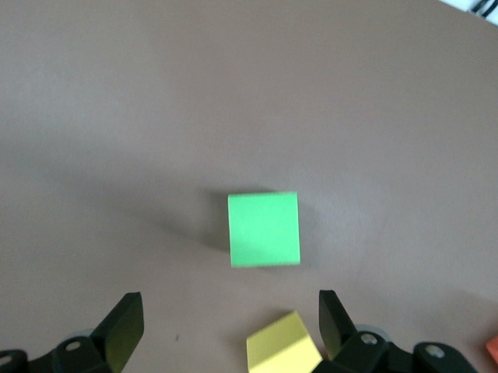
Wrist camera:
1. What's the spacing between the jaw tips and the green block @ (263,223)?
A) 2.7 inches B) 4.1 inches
B) 4.1 inches
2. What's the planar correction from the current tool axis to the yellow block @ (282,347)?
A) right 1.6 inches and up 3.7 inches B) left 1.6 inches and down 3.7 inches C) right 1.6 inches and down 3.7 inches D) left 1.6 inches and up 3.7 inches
C) right 1.6 inches and down 3.7 inches
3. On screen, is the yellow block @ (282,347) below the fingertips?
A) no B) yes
B) yes
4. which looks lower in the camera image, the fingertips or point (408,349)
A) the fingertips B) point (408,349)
B) point (408,349)
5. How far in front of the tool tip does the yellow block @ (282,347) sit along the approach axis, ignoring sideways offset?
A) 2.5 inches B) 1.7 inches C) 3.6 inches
C) 3.6 inches
